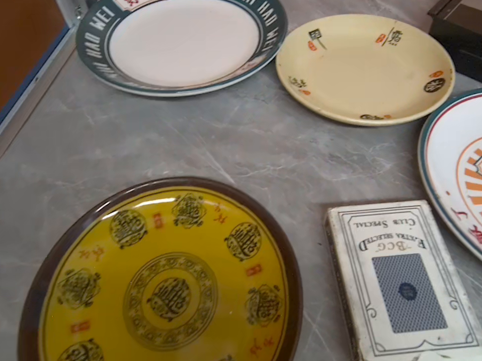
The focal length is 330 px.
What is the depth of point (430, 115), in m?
0.252
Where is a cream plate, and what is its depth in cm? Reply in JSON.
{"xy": [363, 67], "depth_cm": 31.5}
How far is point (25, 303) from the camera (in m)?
0.177
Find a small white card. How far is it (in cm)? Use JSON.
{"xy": [410, 316], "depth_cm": 17.1}
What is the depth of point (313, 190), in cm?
23.7
